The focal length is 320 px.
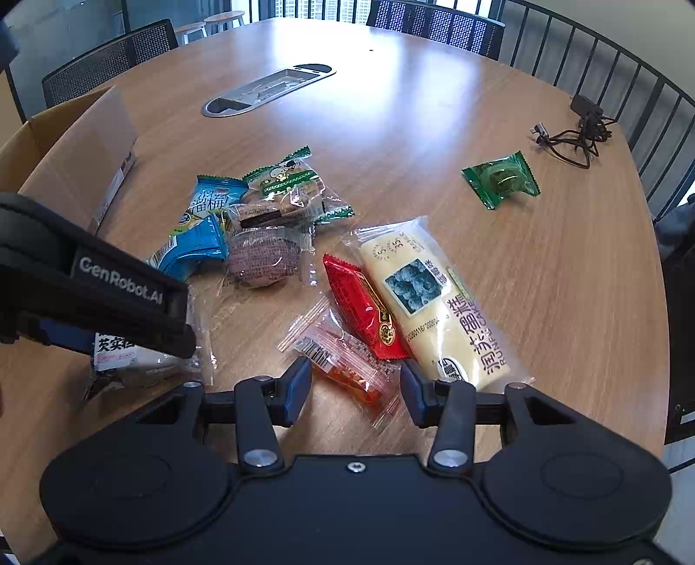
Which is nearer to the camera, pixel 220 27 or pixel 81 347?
pixel 81 347

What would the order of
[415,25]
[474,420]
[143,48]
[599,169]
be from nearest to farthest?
[474,420] → [599,169] → [415,25] → [143,48]

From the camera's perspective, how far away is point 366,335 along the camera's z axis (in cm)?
17.0

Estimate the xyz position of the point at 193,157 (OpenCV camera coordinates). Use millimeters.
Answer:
(-169, -136, 287)

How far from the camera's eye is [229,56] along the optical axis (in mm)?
516

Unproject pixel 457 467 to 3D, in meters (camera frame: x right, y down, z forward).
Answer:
(0.020, 0.035, 0.055)

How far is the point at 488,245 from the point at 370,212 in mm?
98

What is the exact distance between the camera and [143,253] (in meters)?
0.213

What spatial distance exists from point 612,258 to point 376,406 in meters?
0.280

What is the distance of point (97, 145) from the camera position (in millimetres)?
196

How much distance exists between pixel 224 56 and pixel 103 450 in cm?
74.1

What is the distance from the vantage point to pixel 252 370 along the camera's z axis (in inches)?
6.78

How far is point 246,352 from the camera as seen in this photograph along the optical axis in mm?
178

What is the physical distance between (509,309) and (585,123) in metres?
0.457

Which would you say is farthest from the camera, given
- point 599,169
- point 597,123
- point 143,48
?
point 143,48

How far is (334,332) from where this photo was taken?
178mm

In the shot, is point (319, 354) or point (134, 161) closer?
point (319, 354)

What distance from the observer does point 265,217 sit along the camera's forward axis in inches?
8.01

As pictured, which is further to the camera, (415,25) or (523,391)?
(415,25)

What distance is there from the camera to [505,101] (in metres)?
0.444

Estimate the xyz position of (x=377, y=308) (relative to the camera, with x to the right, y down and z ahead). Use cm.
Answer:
(1.2, 1.1, 17.8)

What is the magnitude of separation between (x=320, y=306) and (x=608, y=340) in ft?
0.737

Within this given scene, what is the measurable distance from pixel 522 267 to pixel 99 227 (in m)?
0.370
